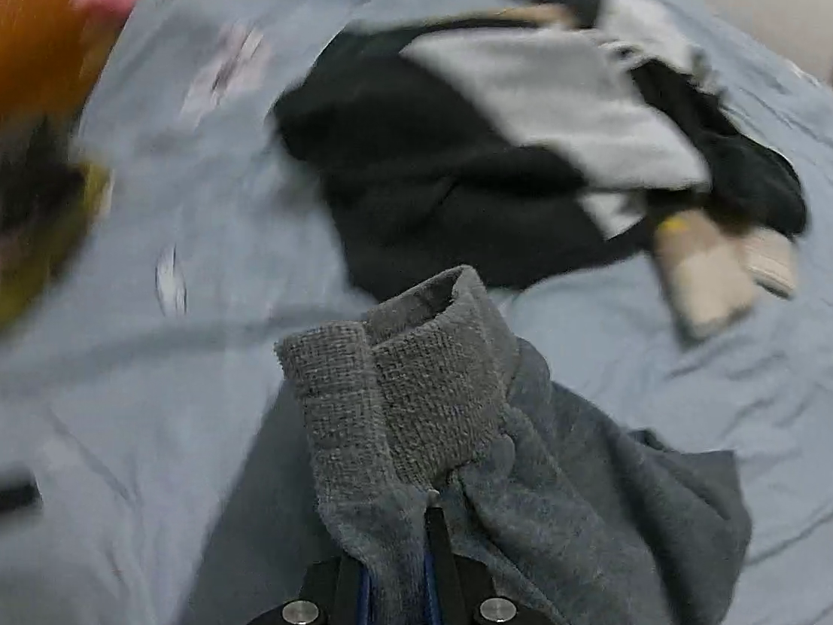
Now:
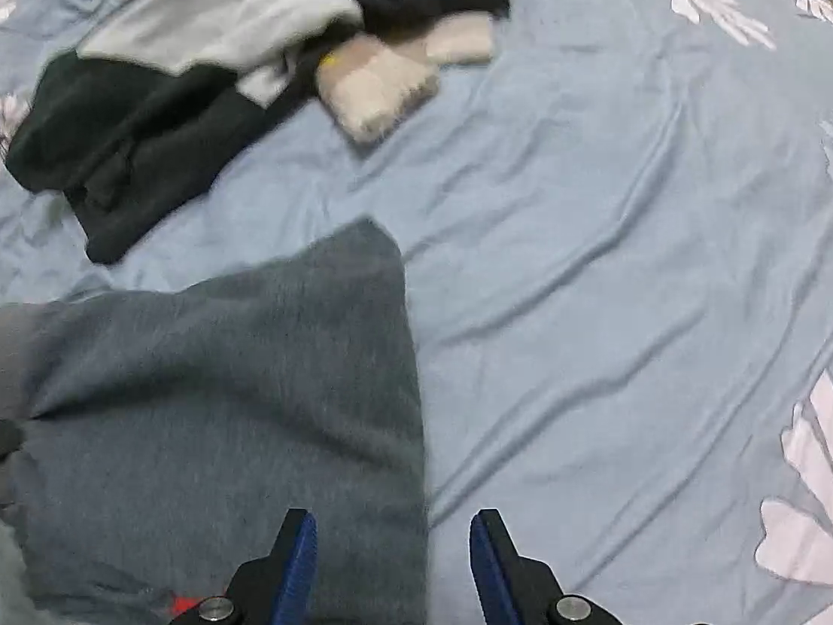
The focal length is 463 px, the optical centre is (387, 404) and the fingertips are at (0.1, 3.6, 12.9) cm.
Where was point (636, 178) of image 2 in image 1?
out of view
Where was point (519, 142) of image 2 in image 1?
[798, 395]
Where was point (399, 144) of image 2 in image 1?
[717, 350]
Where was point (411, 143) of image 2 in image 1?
[726, 354]
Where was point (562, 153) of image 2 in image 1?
[820, 417]
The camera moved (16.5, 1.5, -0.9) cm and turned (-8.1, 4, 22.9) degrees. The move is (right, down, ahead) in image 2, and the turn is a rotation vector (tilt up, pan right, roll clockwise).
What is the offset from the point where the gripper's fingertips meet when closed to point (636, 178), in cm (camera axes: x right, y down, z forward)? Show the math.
Same point in image 1: out of view, so can't triangulate
Estimated depth: about 23.1 cm
Right of the camera: about 15.4 cm
Down from the camera: about -14.0 cm
From the fingertips = (right, down, depth) - fingertips = (15.4, -14.0, 23.1) - (0.1, 3.6, 12.9) = (15.3, -17.6, 10.2) cm
Would closing now pinch that exact spot? no
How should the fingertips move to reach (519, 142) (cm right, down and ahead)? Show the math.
Same point in image 1: (798, 395)
Lens distortion: too large to triangulate
Estimated depth: about 25.3 cm
Right of the camera: about 8.4 cm
Down from the camera: about -16.7 cm
From the fingertips = (right, down, depth) - fingertips = (8.4, -16.7, 25.3) - (0.1, 3.6, 12.9) = (8.3, -20.3, 12.4) cm
Would closing now pinch that exact spot? no
